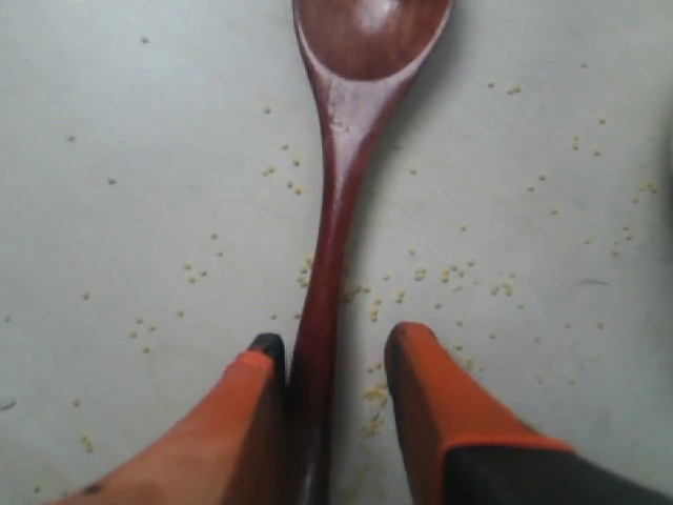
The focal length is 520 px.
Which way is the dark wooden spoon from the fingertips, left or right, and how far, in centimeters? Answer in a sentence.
The TCP must translate sideways to align with the dark wooden spoon, by 0.6 centimeters right.
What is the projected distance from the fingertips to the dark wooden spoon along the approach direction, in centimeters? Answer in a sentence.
Counting only the direction the gripper points, the dark wooden spoon is ahead of the jaw tips by 3.3 centimeters.
